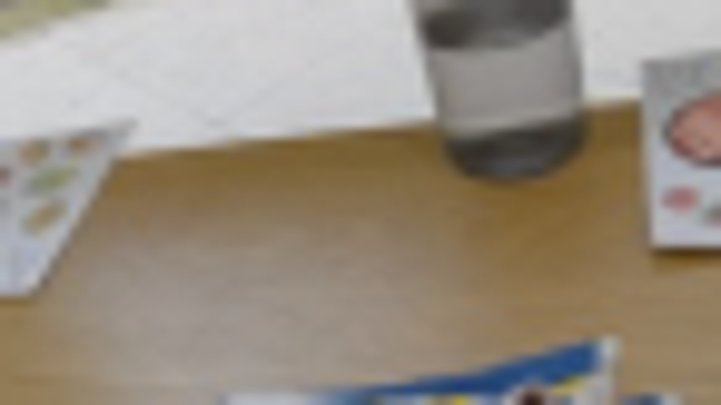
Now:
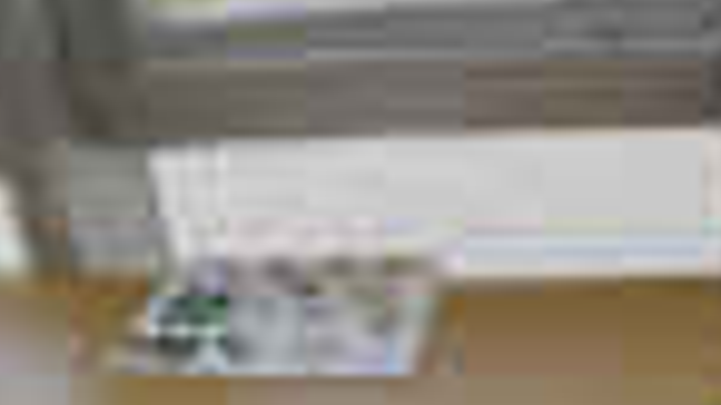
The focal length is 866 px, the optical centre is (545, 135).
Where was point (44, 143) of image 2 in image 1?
out of view
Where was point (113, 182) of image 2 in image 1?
out of view
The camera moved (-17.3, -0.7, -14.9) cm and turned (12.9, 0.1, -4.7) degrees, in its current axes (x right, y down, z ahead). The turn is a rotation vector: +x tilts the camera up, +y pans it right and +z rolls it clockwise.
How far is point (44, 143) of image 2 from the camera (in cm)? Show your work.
In image 1: out of view, so can't triangulate
Depth by eye: about 59.1 cm
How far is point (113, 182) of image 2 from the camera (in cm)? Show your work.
In image 1: out of view, so can't triangulate
Depth by eye: about 68.0 cm
